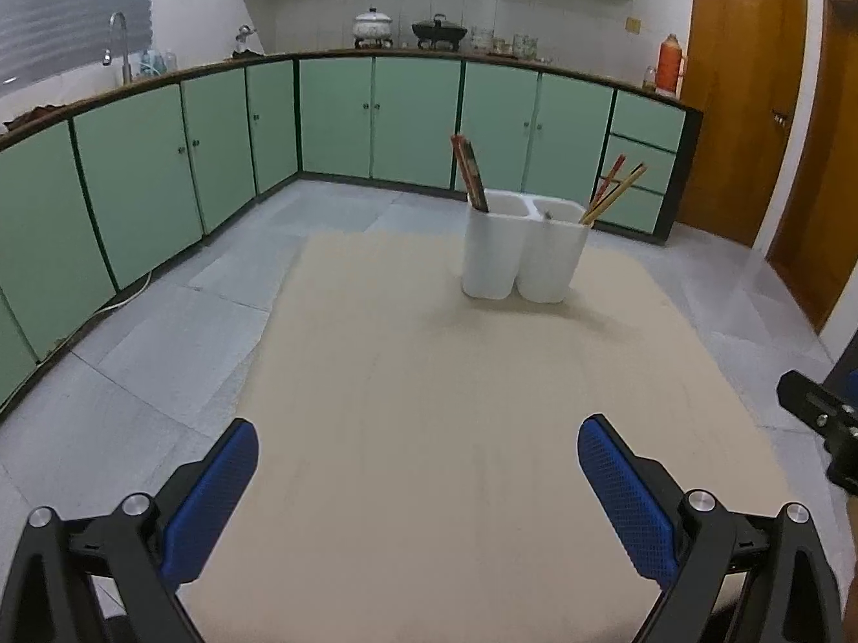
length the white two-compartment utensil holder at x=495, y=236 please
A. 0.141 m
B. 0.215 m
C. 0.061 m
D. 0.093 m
A
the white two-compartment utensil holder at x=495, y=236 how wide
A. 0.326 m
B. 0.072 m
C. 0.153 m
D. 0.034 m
B
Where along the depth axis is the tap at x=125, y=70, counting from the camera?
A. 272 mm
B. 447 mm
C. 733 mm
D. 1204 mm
D
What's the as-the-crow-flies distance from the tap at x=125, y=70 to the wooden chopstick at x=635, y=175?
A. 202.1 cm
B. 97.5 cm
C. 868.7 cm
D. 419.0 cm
A
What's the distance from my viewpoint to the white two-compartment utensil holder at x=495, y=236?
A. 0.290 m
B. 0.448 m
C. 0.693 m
B
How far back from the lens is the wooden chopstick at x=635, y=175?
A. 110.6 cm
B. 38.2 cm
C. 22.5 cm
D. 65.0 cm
B
